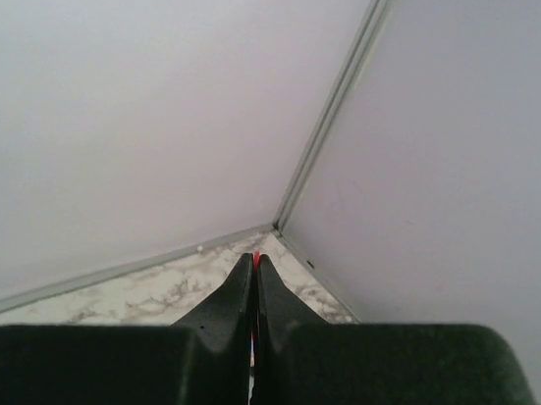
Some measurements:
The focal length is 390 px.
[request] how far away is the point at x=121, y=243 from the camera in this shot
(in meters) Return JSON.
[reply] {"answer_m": 0.813}
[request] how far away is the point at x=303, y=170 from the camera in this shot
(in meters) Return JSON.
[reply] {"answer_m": 1.067}
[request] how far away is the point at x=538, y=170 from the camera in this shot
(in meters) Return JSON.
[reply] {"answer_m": 0.693}
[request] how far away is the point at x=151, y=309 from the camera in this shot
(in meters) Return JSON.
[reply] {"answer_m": 0.782}
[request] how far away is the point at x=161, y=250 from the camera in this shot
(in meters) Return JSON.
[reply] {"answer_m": 0.918}
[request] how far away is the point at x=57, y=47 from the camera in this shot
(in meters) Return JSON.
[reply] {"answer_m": 0.498}
